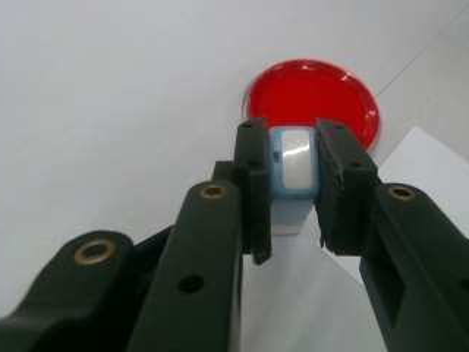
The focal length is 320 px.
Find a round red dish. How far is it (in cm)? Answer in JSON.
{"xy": [304, 91], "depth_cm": 18.7}
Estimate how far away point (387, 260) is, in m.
0.078
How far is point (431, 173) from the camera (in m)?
0.184
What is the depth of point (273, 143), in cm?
10.8
